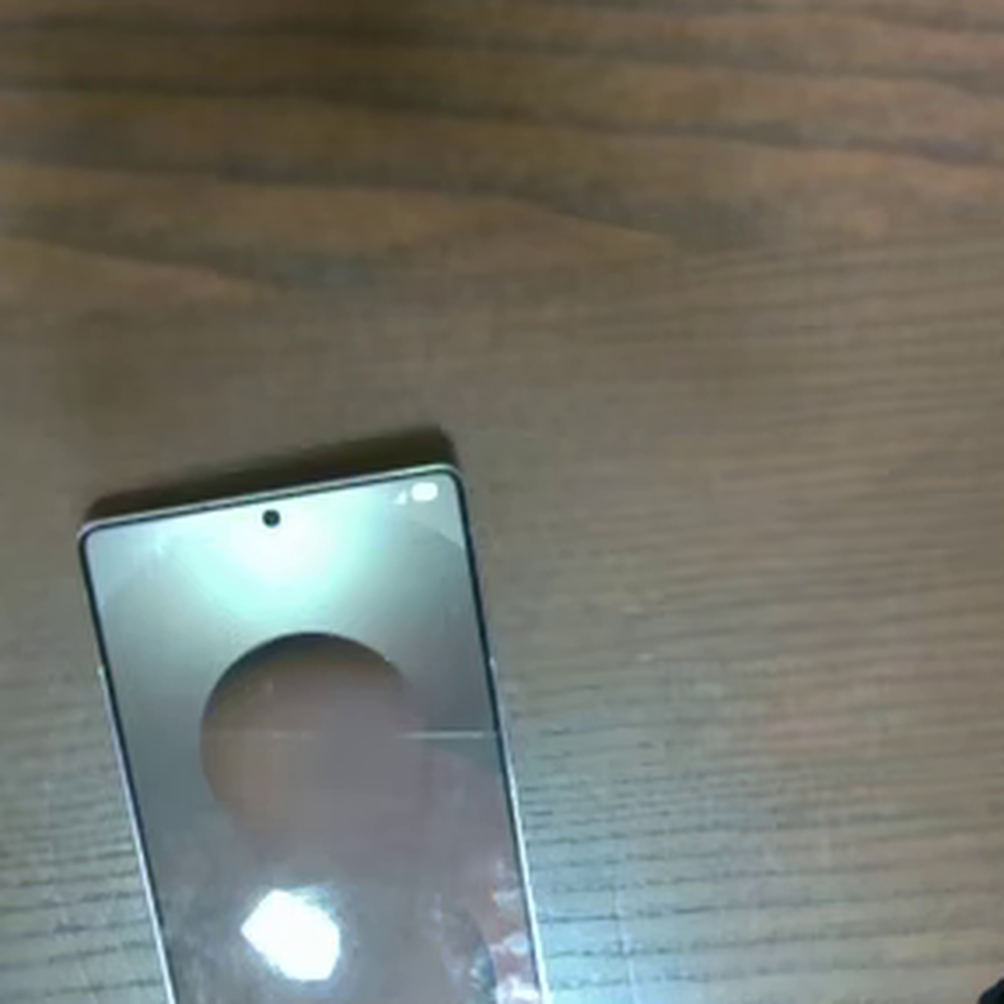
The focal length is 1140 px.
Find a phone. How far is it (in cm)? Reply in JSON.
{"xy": [288, 624], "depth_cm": 22.4}
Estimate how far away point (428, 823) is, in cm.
23.6
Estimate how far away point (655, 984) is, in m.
0.253
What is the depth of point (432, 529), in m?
0.224
